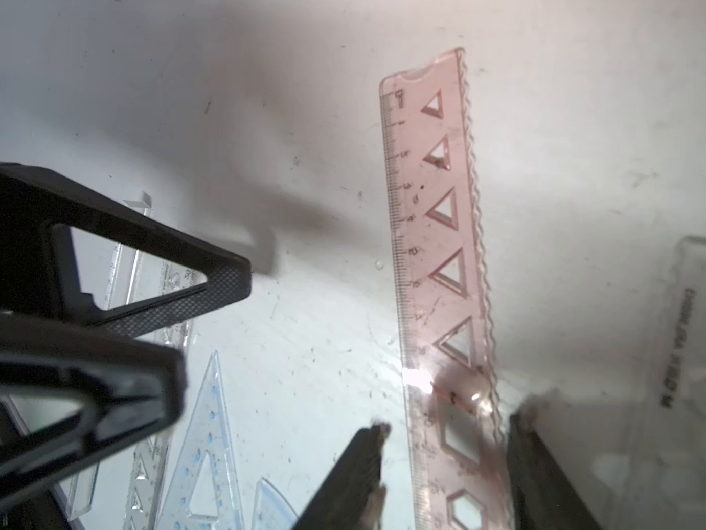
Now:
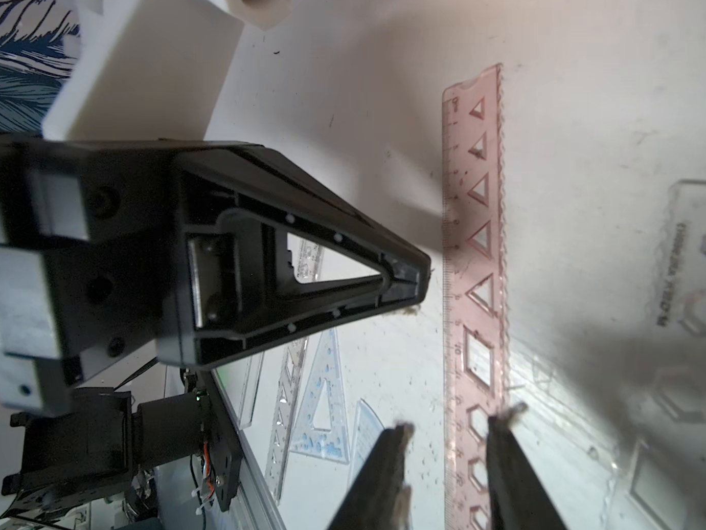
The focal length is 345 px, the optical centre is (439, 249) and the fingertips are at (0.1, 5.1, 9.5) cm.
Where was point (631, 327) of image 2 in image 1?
[628, 406]
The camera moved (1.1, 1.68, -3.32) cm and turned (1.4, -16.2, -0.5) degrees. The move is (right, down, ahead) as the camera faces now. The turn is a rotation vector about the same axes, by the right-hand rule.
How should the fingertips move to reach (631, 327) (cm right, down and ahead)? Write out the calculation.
Match in image 1: (628, 406)
Lens distortion: small
With the camera's turn undone = (628, 406) rotated by (-1.4, 16.2, 0.5) degrees = (785, 458)
Disparity in x = 785 - 631 = 154 px
Pixels from centre = 785 - 439 = 346 px
Depth = (focal length * move right - pixels from centre * move ahead) / disparity = (345 * 1.1 - 346 * (-3.32)) / 154 = (379.5 - (-1148.72)) / 154 = 1528.22 / 154 = 9.9 cm
Right of the camera: about 5.5 cm
Down from the camera: about 2.1 cm
From the fingertips = (right, down, depth) - fingertips = (5.5, 2.1, 9.9) - (0.1, 5.1, 9.5) = (5.4, -3.0, 0.4) cm
Would closing now pinch that exact spot? no
